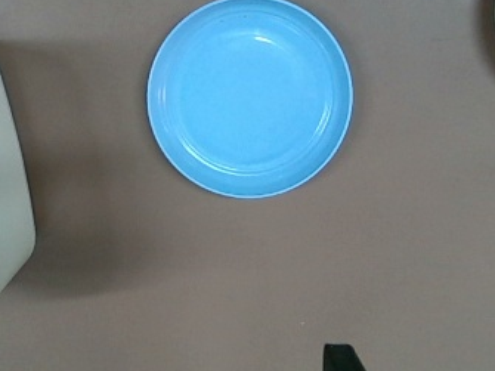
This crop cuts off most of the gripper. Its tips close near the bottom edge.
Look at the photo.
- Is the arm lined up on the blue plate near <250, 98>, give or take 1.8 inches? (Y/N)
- N
